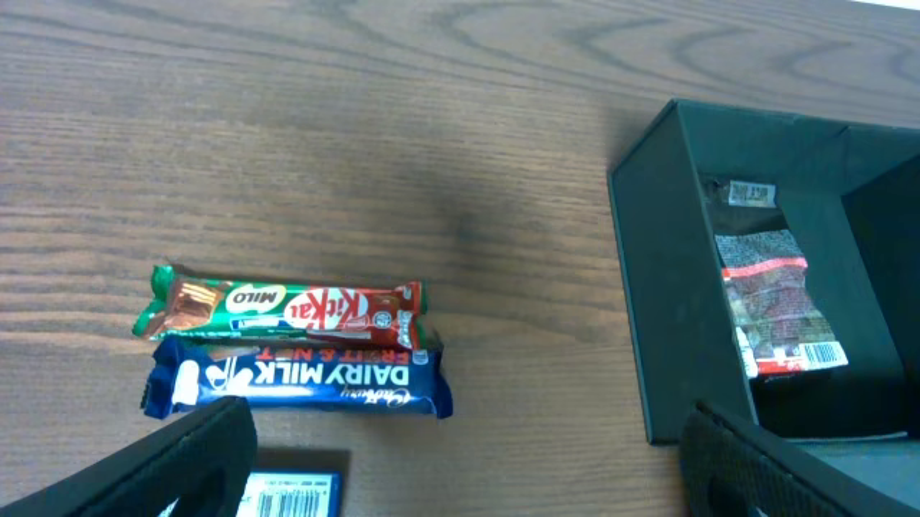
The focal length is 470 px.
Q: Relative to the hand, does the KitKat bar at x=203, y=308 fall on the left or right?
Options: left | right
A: left
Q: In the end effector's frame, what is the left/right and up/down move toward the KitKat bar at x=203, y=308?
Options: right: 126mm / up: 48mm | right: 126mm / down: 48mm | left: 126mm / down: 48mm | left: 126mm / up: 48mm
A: left: 126mm / down: 48mm
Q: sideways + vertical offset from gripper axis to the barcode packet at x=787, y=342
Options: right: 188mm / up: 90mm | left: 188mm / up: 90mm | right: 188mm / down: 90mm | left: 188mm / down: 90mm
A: right: 188mm / down: 90mm
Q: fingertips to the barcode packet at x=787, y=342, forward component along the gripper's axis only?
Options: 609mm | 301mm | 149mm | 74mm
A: 149mm
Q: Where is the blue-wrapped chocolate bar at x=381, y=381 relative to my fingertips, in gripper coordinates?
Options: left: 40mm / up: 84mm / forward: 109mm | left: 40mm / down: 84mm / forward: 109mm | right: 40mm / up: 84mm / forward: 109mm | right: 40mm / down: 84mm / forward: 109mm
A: left: 40mm / down: 84mm / forward: 109mm
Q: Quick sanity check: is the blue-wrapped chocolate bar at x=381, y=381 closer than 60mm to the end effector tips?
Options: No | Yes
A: No
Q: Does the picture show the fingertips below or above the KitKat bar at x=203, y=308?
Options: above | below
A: below
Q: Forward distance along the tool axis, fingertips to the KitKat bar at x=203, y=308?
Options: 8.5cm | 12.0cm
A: 12.0cm
